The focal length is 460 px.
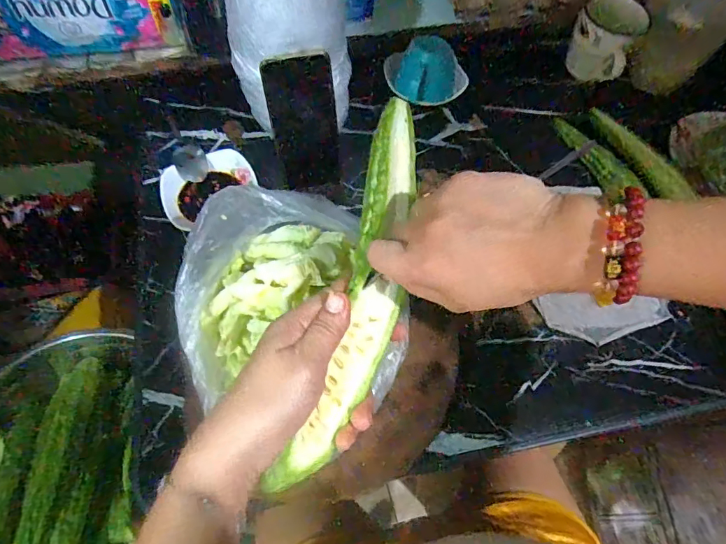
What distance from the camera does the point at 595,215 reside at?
0.820ft

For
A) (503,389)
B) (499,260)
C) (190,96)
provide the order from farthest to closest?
(190,96) → (503,389) → (499,260)

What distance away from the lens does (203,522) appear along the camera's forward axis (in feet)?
0.81

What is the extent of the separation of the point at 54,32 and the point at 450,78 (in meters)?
0.49

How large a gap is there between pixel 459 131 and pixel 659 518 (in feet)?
2.46

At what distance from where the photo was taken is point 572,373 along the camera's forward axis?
1.604 ft

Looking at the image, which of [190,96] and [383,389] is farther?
[190,96]

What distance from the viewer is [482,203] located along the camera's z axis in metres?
0.27

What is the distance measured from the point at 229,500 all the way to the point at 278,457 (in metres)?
0.04

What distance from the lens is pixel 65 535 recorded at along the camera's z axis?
0.42 metres

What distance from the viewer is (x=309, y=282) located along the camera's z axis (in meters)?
0.38

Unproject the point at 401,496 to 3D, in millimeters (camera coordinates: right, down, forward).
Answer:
(84, 491, 1018)

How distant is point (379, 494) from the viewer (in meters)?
1.01

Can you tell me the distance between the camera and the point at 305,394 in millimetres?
268

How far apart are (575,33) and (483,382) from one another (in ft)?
1.70

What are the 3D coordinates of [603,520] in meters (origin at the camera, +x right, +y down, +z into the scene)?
(0.491, 0.508, 0.949)

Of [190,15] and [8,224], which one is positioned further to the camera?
[8,224]

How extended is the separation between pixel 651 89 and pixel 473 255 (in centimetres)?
57.9

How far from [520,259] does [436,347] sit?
0.20 metres

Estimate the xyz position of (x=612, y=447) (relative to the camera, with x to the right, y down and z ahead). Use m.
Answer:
(0.490, 0.346, 0.914)

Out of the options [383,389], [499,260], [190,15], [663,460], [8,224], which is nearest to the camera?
[499,260]

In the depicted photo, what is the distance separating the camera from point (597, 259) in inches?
9.71

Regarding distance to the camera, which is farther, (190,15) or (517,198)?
(190,15)
